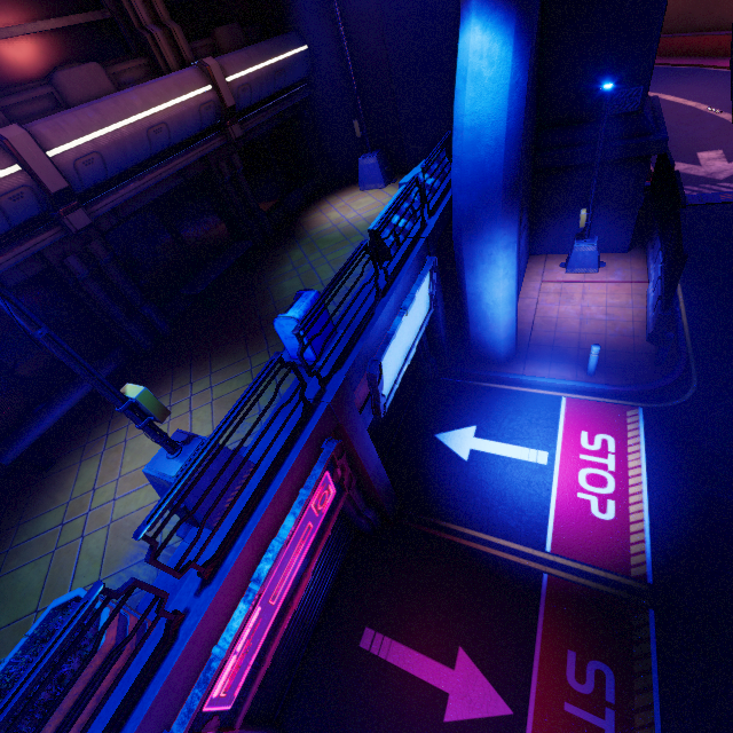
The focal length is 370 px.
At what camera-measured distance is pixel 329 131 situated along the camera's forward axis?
44.9ft

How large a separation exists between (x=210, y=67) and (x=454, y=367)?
10.3 m

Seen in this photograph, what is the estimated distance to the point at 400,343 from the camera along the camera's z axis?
25.2 feet

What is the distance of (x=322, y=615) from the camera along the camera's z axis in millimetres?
8109

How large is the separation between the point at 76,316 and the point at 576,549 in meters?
12.0

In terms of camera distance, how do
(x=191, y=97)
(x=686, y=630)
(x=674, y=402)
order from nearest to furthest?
(x=686, y=630)
(x=191, y=97)
(x=674, y=402)

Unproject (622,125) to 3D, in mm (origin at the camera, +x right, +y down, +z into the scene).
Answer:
(7983, -7519, 11430)

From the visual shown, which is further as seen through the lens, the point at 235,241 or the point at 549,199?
the point at 549,199

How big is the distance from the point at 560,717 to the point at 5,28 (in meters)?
15.5

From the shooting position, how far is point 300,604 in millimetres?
7414

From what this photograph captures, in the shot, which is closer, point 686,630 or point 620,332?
point 686,630

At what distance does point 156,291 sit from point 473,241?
833 cm

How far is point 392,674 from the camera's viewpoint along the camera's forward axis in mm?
7090

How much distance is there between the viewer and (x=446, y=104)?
1261 cm

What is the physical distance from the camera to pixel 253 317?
29.7ft

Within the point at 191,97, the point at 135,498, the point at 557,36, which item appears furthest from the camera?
the point at 557,36

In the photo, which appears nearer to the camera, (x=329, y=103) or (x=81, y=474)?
(x=81, y=474)

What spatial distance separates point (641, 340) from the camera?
10.8 metres

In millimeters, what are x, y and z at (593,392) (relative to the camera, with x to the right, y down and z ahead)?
(6344, 719, 10227)

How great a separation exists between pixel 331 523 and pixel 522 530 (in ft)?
15.5

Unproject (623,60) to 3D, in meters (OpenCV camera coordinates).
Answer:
(7.40, -8.82, 10.55)

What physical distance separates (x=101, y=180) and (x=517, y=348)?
11.6 metres

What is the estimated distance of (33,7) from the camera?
277 inches
